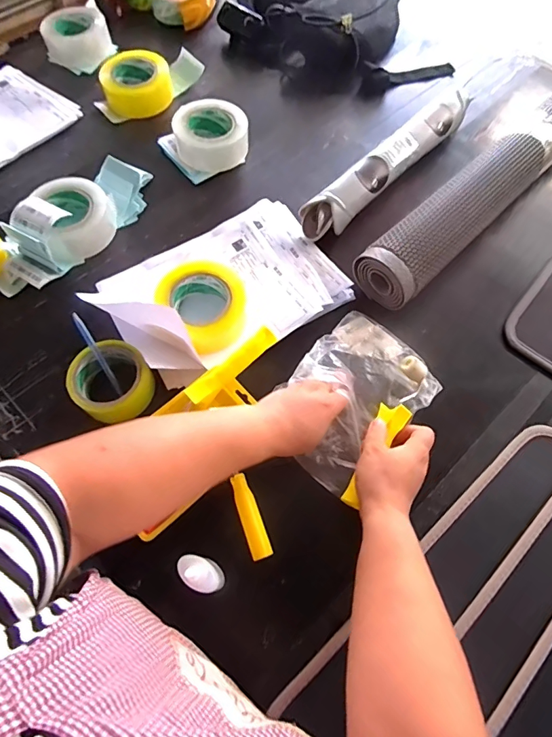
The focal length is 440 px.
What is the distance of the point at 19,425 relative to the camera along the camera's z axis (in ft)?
1.79

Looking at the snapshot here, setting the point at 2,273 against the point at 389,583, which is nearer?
the point at 389,583

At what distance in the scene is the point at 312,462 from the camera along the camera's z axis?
0.54 meters

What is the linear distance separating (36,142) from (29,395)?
1.482 ft

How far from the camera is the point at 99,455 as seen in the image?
0.36 metres

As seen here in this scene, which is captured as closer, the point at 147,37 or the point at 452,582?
the point at 452,582

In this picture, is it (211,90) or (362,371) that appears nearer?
(362,371)

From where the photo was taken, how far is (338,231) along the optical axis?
69.2 centimetres

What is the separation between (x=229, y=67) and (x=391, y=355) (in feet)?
2.25

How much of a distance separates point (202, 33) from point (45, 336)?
2.376ft

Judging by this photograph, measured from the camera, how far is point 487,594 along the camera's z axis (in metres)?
0.49

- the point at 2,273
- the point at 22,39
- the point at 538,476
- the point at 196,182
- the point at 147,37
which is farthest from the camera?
the point at 147,37

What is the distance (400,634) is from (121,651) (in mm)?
218

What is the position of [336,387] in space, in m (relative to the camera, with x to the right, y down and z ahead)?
(0.073, 0.023, 0.531)

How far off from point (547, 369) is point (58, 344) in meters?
0.67

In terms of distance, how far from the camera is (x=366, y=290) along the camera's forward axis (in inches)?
25.31

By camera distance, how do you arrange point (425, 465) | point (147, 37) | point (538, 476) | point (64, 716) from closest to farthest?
point (64, 716)
point (425, 465)
point (538, 476)
point (147, 37)

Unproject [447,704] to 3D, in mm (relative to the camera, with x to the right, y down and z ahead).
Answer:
(124, 241, 318)

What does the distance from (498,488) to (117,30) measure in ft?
3.49

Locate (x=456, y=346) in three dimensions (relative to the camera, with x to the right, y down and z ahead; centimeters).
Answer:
(25.9, -3.2, 63.6)

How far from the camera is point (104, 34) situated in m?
0.80

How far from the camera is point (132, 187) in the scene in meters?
0.69

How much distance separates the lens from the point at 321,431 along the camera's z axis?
0.50 metres
